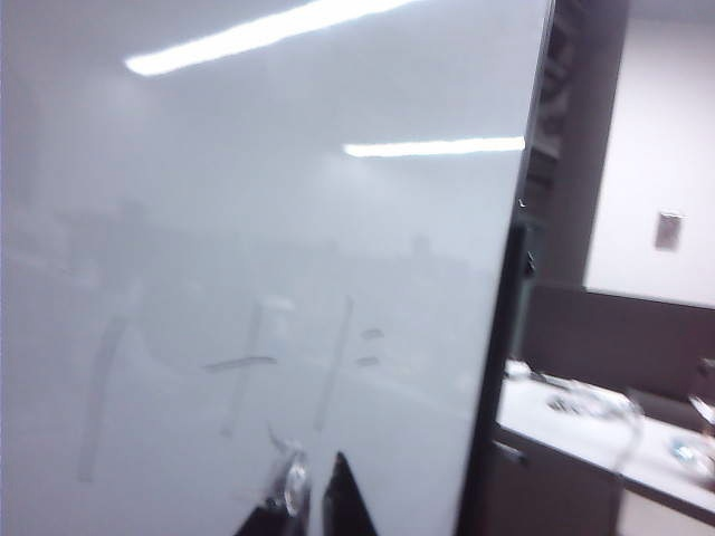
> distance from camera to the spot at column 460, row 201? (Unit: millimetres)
578
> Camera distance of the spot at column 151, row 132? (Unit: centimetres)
33.2
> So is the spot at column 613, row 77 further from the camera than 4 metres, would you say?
No.
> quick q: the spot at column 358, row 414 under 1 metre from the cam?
Yes.
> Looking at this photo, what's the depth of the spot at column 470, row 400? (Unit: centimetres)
65.8
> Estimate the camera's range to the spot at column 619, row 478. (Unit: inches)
37.3
